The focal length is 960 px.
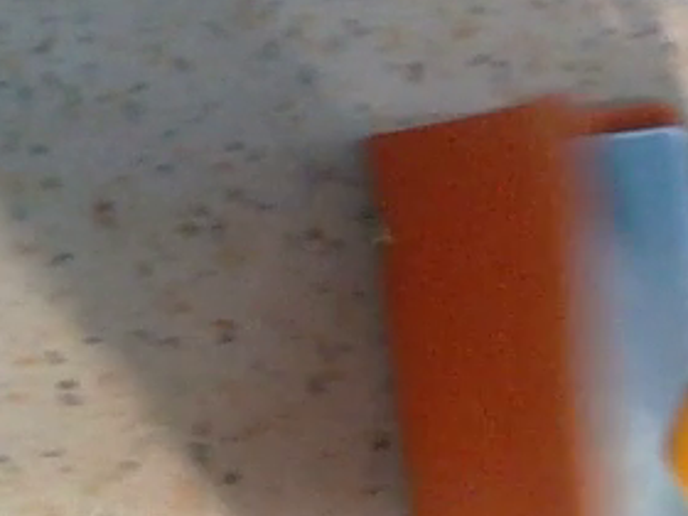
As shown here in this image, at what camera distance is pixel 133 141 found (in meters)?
0.13

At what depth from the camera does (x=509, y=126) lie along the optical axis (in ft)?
0.40

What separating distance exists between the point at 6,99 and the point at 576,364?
0.08m

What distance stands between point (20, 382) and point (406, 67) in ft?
0.25

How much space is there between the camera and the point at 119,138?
132 mm

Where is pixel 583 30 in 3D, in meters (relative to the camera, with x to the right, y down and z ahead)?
(0.044, -0.042, 0.175)

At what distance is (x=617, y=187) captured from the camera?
163mm

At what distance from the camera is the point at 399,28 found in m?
0.15

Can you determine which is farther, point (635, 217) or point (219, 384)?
point (635, 217)

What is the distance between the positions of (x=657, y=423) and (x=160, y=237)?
0.298ft

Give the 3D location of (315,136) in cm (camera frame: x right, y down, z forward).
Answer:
(-0.4, -1.9, 14.8)

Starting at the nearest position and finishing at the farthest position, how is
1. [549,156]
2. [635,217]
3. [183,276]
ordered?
1. [549,156]
2. [183,276]
3. [635,217]

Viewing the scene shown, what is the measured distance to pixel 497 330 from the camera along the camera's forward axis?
0.13 metres

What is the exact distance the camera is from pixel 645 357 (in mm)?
166

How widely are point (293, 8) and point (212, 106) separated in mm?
21

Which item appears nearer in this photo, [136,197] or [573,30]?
[136,197]

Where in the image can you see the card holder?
(497,433)

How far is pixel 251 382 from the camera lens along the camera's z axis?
0.469ft
